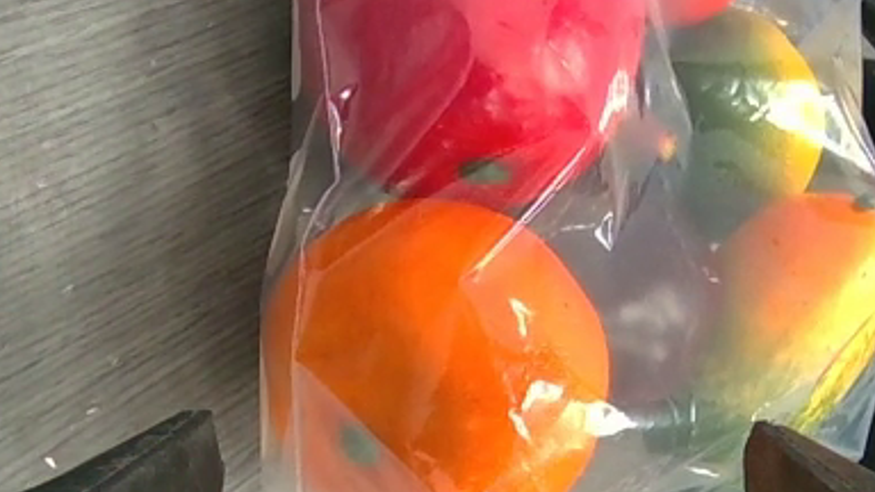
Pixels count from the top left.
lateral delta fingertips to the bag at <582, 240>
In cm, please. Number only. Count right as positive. 2.2
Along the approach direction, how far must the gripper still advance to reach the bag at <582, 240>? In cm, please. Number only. 6.1
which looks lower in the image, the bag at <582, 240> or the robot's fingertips the robot's fingertips
